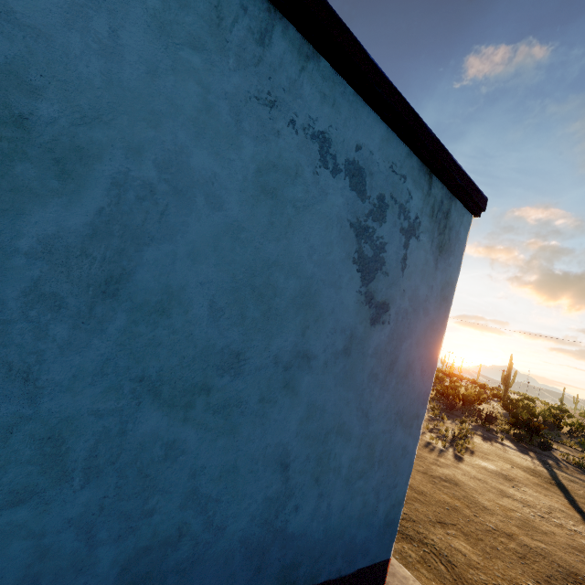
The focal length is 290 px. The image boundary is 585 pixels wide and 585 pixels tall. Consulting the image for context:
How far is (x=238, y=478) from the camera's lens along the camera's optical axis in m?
2.03

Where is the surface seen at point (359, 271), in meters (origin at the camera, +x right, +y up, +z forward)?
(0.59, 0.18, 2.55)

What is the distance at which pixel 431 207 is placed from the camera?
3.10 m

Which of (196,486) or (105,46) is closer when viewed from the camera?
(105,46)

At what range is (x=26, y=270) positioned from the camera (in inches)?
52.3

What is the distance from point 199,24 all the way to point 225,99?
0.39 m

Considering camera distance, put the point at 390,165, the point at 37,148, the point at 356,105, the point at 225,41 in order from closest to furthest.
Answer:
the point at 37,148 → the point at 225,41 → the point at 356,105 → the point at 390,165

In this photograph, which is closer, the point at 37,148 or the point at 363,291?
the point at 37,148

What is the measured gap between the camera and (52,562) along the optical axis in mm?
1466

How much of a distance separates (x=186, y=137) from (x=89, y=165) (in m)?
0.53

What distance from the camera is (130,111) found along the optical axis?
4.95 ft

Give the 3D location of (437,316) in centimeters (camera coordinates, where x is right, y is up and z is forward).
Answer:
(165, -28, 332)

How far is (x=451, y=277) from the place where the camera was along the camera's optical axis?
11.3 feet

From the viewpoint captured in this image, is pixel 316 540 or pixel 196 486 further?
pixel 316 540

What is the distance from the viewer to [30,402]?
4.50 ft

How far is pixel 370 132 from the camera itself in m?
2.50

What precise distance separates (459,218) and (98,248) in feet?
11.8

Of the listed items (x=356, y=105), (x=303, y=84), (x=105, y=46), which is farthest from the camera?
(x=356, y=105)

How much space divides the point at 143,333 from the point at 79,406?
17.8 inches

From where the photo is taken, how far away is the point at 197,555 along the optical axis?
6.24 feet

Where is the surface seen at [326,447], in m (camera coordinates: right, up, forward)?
(0.29, -1.32, 2.49)

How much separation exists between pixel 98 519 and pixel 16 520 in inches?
13.8

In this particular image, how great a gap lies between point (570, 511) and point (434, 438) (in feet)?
15.2
